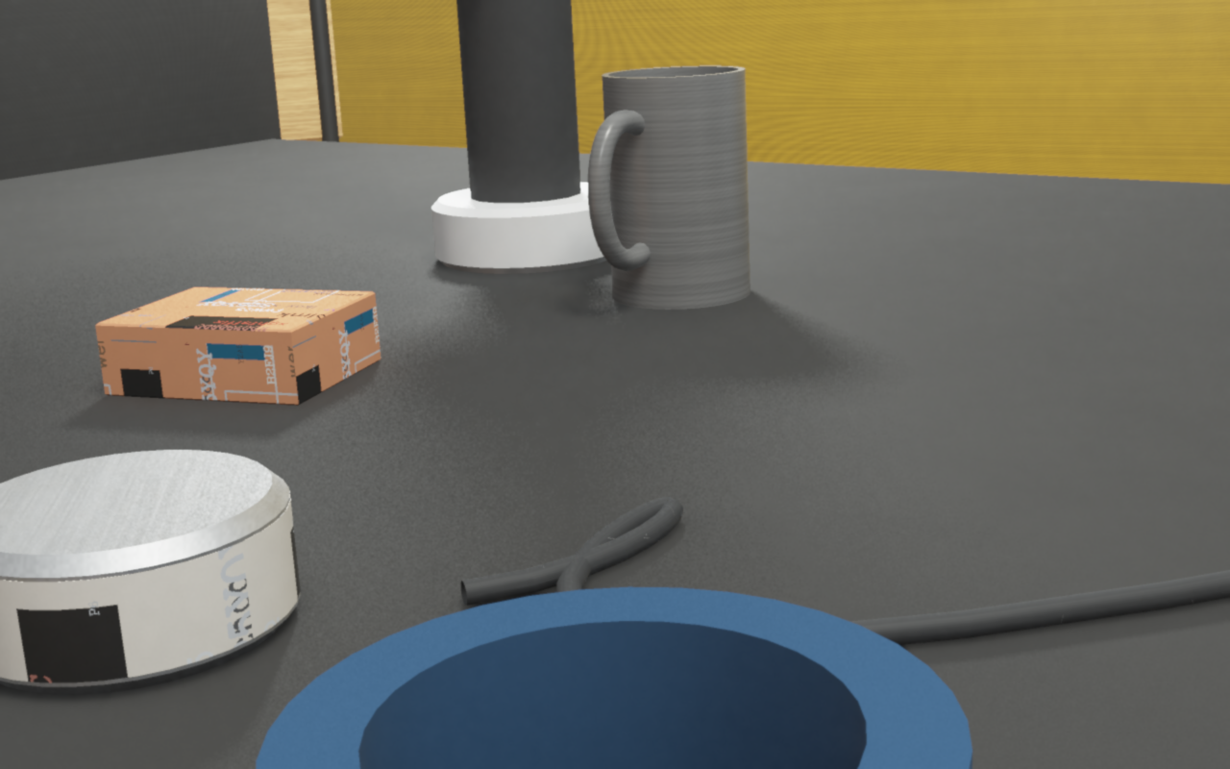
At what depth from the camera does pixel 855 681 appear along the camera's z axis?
24.3 cm

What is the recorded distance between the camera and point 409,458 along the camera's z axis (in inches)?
20.53

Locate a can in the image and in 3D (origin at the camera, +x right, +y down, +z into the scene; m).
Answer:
[140,569], at (-0.108, 0.042, 0.351)

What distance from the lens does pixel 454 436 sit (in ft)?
1.780

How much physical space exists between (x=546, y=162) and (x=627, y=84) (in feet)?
0.440

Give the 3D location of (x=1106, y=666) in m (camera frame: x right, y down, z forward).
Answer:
(0.111, 0.064, 0.349)

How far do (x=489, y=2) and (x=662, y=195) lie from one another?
0.172m

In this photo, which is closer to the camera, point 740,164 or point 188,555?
point 188,555

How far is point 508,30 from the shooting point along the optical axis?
2.646 ft

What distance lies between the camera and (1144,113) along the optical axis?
128.06 inches

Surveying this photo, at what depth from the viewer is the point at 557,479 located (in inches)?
19.40

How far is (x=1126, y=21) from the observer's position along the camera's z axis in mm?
3222

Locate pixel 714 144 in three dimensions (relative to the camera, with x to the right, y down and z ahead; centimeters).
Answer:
(4.6, -11.0, 70.5)

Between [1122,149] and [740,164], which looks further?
[1122,149]

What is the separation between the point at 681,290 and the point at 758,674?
46.7cm

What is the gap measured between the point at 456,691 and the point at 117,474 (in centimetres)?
18.0

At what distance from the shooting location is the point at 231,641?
367 mm

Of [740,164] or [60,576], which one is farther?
[740,164]
